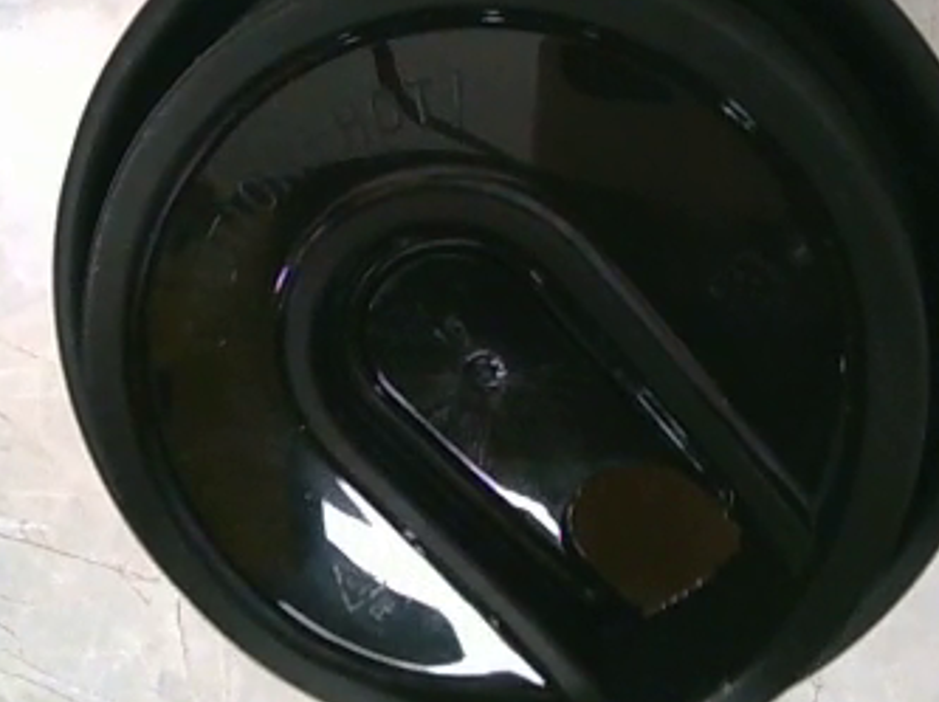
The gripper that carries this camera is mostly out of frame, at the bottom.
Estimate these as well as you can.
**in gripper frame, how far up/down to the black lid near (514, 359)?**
Shift 0.023 metres up.

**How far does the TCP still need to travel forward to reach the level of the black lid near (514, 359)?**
I'd say 0.012 metres.

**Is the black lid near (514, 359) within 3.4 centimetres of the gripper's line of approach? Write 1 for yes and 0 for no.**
1

